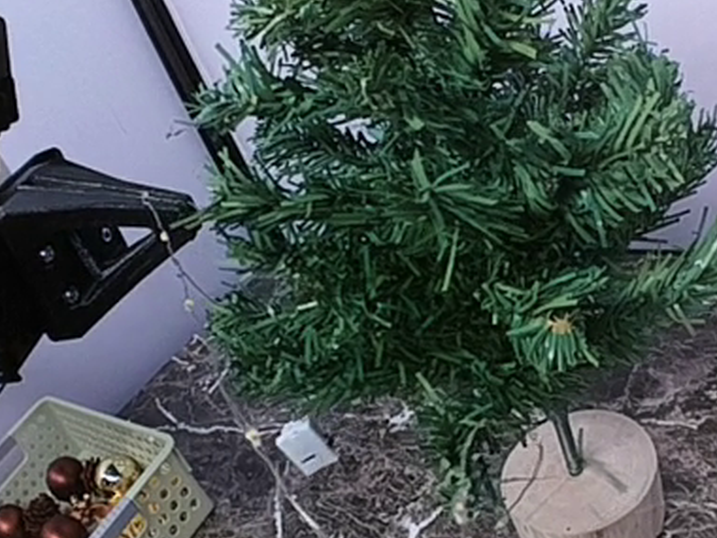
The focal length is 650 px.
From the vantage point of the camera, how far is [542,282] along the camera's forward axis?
209mm

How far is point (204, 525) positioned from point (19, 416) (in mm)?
348

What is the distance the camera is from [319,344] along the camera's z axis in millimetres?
213

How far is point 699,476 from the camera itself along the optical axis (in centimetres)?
35.1

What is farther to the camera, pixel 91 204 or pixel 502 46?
pixel 91 204

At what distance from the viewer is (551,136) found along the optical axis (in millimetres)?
188

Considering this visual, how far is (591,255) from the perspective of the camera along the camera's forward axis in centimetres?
21.3

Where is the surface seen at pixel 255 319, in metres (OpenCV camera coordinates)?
(-0.040, 0.019, 0.248)

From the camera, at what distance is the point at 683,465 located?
1.195 ft

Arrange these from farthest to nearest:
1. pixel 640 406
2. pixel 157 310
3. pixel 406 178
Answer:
1. pixel 157 310
2. pixel 640 406
3. pixel 406 178

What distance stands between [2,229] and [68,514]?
0.473m

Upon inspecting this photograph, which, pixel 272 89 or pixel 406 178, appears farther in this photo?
pixel 272 89

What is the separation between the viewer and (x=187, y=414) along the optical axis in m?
0.677

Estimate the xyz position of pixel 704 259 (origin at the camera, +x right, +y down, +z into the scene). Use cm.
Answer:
(11.7, -0.5, 19.8)

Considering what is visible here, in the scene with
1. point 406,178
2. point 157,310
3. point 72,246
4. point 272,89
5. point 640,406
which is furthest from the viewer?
point 157,310

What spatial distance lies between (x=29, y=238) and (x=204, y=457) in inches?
16.10

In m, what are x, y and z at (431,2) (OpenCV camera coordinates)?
(0.023, -0.090, 0.205)

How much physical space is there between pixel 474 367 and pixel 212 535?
1.218ft

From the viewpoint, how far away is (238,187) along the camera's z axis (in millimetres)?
217

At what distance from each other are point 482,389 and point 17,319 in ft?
0.628

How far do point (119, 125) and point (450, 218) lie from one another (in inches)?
29.20

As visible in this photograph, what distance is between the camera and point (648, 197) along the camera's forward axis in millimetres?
178

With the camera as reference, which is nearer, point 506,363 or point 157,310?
point 506,363
